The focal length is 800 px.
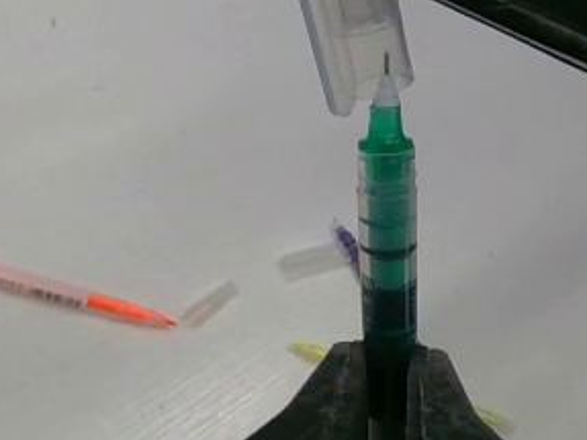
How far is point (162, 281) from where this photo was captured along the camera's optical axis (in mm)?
444

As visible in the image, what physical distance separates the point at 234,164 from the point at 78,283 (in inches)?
4.83

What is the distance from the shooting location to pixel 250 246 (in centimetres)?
47.5

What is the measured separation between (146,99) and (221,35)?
0.080m

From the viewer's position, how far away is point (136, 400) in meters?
0.405

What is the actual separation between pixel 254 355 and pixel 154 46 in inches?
8.33

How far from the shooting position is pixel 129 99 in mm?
500

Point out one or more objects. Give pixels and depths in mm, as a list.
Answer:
- tabletop [7,17]: 500 mm
- green pen [387,213]: 135 mm

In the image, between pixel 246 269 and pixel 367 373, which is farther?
pixel 246 269

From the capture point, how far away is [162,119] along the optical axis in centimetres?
50.0

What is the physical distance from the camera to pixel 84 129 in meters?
0.478

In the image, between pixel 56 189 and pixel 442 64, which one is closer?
pixel 56 189

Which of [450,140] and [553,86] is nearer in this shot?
[450,140]

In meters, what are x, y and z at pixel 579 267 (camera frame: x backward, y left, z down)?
(-0.560, -0.208, 0.034)

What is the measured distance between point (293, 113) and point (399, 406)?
0.415m

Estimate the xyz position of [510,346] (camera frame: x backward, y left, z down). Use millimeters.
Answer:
(-501, -140, 82)

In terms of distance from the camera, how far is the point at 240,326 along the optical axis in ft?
1.462

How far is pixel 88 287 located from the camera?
0.429 meters
